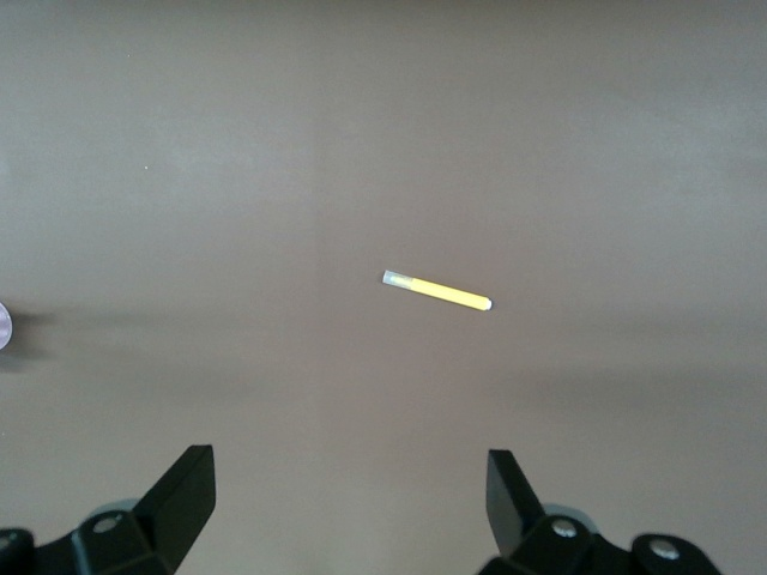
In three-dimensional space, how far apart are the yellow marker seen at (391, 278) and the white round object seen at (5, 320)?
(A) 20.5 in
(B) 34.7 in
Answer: A
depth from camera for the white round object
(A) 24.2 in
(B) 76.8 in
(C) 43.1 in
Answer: A
